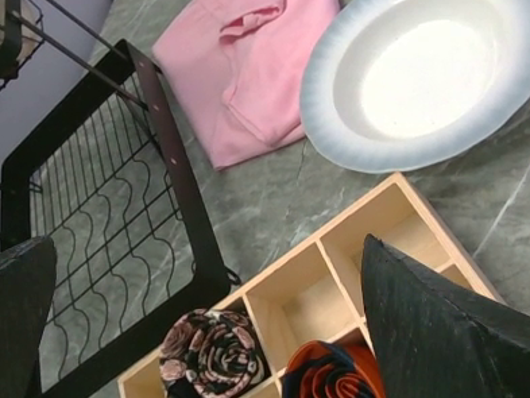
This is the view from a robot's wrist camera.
**Does the round white plate seen at column 426, row 62 lie on the left-hand or right-hand side of the gripper?**
right

**does the gripper need to shift right to line up with the wooden tray seen at column 304, row 298**
yes

**Along the direction of approach, how far does the round white plate seen at column 426, row 62 lie ahead of the tips?**
29.1 cm

**Along the direction of approach, how far does the wooden tray seen at column 304, row 298 lie ahead of the tips?**
13.2 cm

